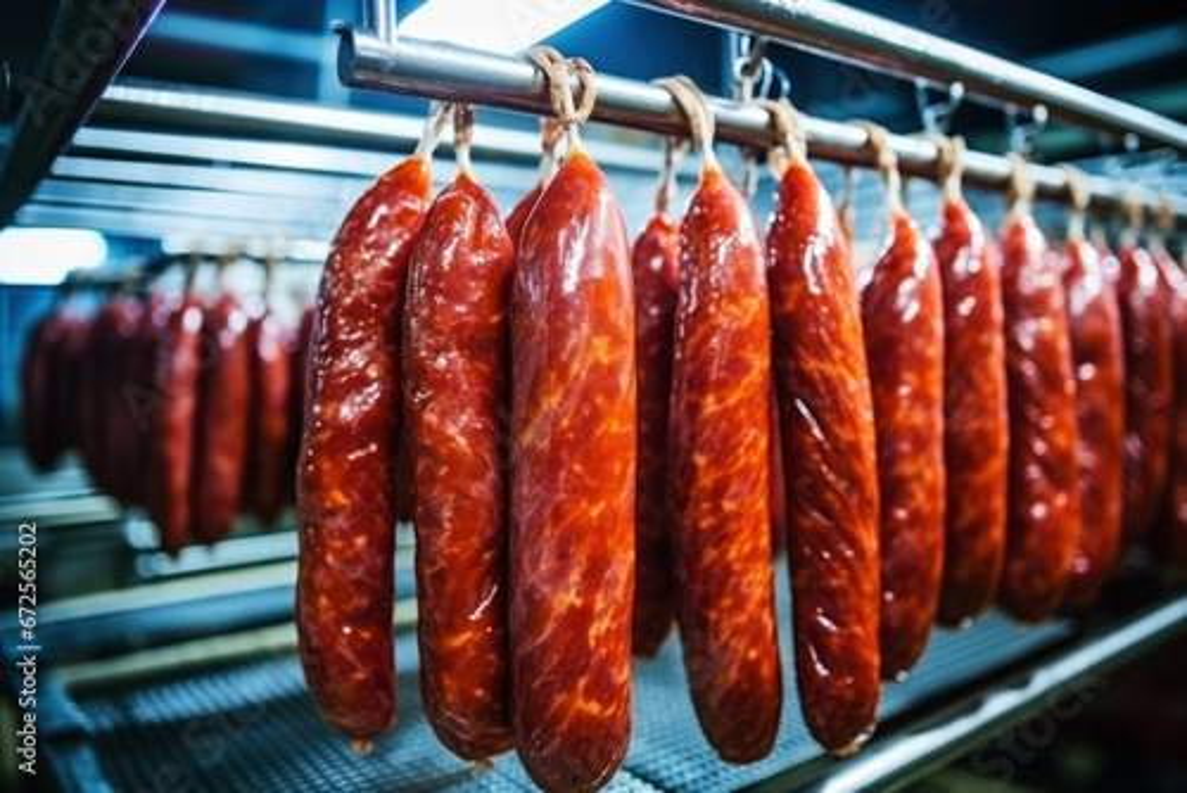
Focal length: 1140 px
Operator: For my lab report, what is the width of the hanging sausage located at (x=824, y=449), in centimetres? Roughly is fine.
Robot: 4
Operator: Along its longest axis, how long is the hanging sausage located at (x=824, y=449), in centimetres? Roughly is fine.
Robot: 32
